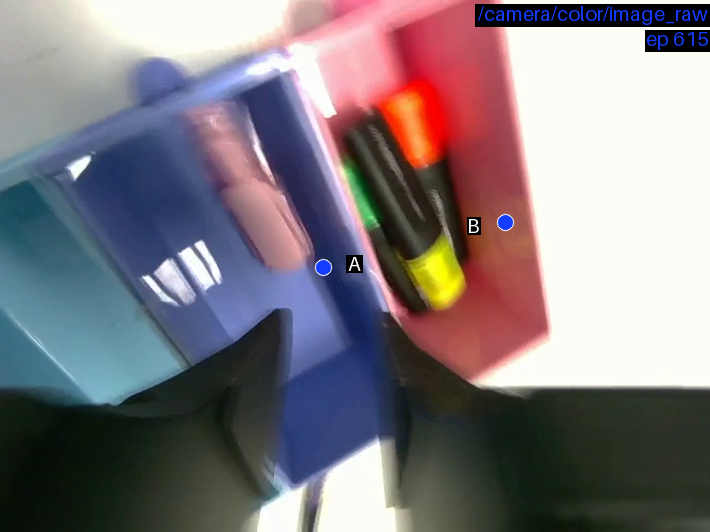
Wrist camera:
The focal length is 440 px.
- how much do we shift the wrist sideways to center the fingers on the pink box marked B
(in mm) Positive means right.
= 78
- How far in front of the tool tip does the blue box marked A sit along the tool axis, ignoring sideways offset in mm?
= 67
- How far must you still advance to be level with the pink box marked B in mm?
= 64
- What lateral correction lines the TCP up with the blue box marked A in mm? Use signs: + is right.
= -8
